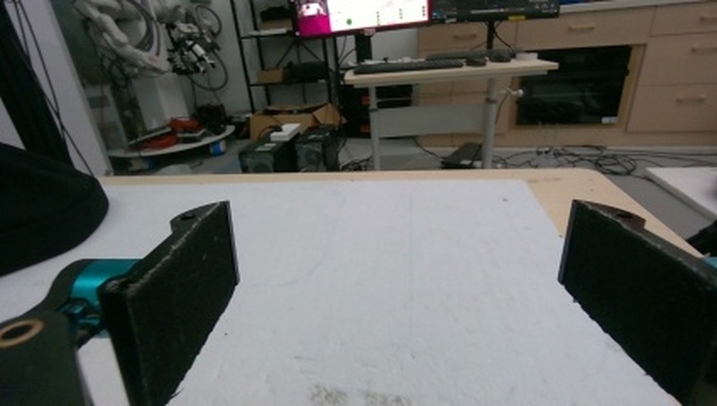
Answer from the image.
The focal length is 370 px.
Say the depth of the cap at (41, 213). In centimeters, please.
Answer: 33.0cm
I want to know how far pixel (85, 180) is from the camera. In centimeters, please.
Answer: 39.3cm
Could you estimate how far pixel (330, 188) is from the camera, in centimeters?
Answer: 43.6cm
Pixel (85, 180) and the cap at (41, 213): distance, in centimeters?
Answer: 7.2cm
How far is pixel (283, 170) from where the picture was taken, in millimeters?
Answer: 1737mm
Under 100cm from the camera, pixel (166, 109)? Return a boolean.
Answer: false
